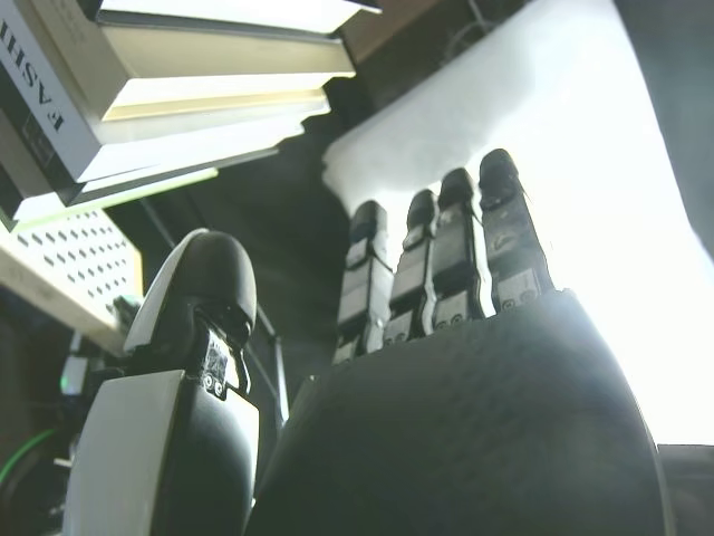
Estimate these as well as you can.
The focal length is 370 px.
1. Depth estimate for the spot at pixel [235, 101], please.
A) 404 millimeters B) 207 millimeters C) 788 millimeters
B) 207 millimeters
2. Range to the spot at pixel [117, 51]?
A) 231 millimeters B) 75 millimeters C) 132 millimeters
C) 132 millimeters
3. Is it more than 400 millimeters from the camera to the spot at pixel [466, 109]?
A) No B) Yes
B) Yes
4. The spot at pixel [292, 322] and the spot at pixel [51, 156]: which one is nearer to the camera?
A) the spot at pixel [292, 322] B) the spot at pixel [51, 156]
B) the spot at pixel [51, 156]
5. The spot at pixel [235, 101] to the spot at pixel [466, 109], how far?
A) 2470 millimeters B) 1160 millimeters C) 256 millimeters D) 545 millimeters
D) 545 millimeters
